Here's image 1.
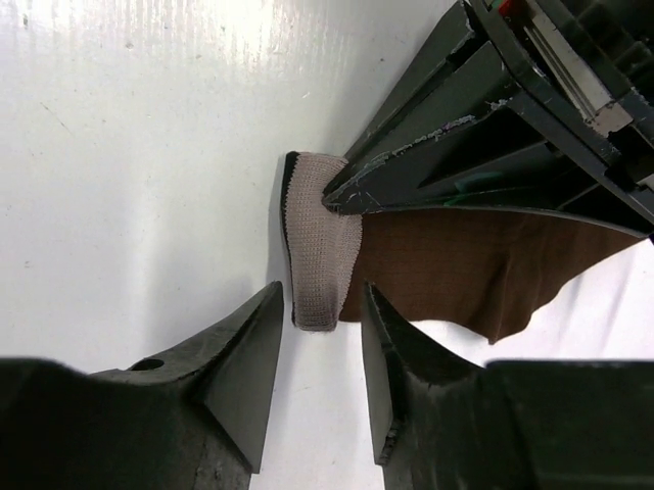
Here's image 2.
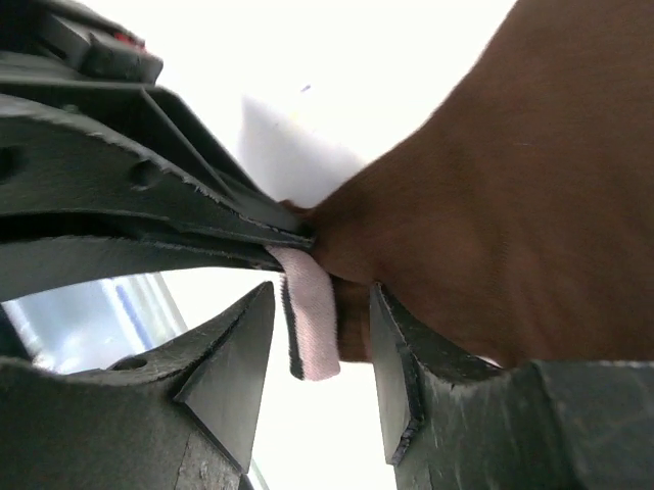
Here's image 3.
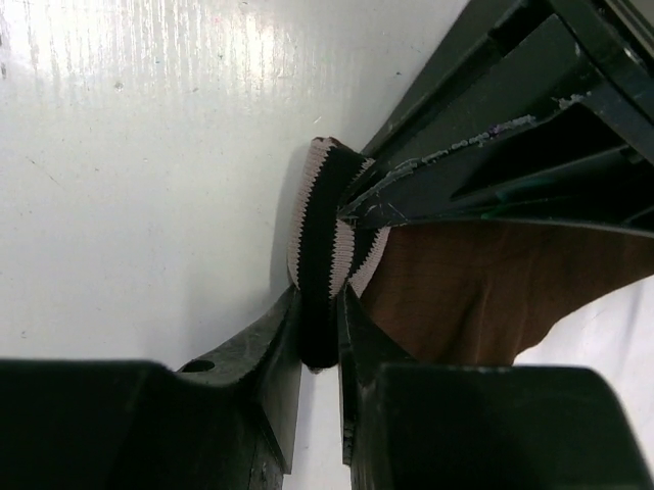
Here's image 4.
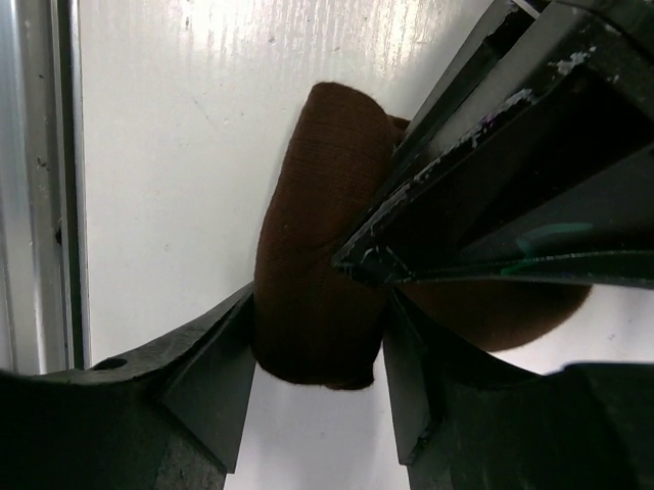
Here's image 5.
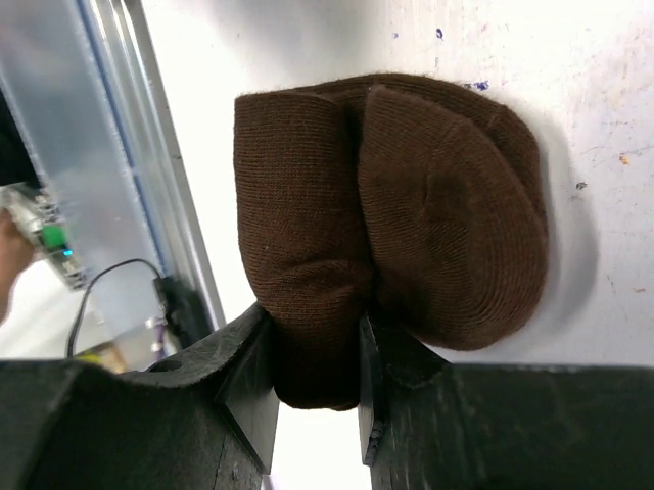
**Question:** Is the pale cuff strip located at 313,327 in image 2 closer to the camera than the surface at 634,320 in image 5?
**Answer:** no

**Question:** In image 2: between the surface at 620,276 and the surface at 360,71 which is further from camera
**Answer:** surface at 360,71

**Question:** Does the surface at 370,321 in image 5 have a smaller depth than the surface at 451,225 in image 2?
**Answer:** yes

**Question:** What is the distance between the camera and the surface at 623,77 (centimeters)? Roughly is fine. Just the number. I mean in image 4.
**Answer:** 6

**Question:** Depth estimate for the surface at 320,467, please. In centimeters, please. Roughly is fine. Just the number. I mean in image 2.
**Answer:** 25

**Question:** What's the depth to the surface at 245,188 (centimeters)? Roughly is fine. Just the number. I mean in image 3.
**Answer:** 14

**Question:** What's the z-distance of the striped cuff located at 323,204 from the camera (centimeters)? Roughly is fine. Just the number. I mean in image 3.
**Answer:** 13

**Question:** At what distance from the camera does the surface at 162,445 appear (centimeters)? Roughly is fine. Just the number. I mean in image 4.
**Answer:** 7

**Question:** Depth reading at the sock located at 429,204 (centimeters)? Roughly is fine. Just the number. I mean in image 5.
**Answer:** 10

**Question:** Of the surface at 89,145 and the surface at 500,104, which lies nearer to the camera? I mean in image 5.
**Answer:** surface at 500,104

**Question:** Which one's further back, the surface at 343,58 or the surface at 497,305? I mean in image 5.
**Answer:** surface at 343,58

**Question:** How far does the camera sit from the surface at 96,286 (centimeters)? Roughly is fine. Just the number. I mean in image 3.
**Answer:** 13

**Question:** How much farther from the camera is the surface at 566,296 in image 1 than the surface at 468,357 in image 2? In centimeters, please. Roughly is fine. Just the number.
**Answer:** 18

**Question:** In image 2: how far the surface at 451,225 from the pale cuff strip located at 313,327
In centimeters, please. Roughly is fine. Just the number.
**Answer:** 7

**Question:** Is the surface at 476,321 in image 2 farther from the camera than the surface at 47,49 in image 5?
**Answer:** no

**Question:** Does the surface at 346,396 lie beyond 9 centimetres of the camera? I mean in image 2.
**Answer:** yes

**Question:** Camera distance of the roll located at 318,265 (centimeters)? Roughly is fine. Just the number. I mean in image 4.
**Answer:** 12

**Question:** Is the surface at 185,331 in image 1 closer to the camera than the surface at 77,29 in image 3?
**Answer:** no

